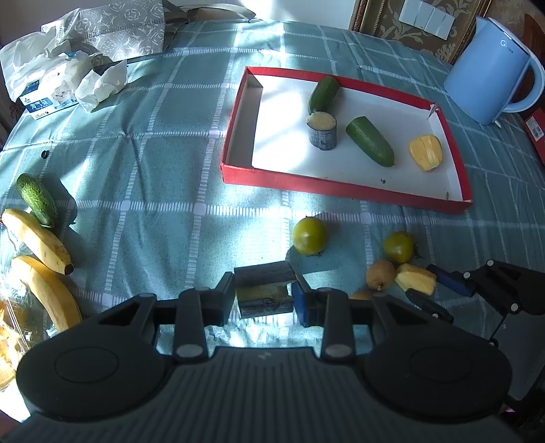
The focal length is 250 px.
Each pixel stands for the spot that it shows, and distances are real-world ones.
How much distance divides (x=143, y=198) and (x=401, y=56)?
61.6 cm

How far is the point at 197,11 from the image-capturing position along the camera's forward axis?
446 mm

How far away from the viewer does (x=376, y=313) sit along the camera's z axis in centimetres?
7.9

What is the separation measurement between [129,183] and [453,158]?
0.436 metres

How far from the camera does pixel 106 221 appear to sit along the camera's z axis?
0.810ft

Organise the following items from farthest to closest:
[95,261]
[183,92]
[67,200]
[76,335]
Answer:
[183,92]
[67,200]
[95,261]
[76,335]

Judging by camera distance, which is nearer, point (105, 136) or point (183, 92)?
point (105, 136)

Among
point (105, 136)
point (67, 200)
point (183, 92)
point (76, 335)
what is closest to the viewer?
point (76, 335)

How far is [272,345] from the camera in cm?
20.7

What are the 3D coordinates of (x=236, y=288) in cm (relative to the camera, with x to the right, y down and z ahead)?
(-1.5, 3.9, 13.4)

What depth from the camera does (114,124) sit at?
30.5 cm

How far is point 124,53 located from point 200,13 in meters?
0.235

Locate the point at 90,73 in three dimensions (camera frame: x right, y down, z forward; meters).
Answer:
(-0.261, -0.215, 0.272)

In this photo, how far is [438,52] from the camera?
0.516m

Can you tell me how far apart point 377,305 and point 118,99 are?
432mm

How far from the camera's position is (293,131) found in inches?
12.04

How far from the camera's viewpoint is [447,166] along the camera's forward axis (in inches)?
11.70

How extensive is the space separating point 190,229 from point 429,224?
0.280 meters

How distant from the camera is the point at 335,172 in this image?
28.4 cm

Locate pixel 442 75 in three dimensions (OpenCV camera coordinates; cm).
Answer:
(44.1, -34.7, 43.7)

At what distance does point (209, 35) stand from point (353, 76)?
0.299m

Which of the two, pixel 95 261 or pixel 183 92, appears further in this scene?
pixel 183 92

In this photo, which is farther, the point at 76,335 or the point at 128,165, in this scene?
the point at 128,165
